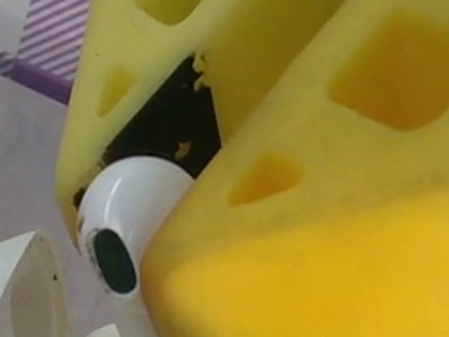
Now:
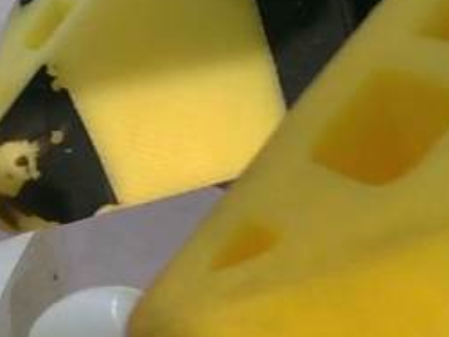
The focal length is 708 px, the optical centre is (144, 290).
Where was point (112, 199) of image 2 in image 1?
moved
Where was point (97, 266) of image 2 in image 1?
hidden
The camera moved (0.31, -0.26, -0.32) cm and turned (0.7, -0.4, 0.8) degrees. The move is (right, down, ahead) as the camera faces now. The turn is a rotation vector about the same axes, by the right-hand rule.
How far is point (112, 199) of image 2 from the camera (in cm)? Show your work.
In image 1: it moved, so can't triangulate
Depth by eye ≈ 11.6 cm
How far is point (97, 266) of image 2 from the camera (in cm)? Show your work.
In image 1: hidden, so can't triangulate
Depth by eye ≈ 46.9 cm
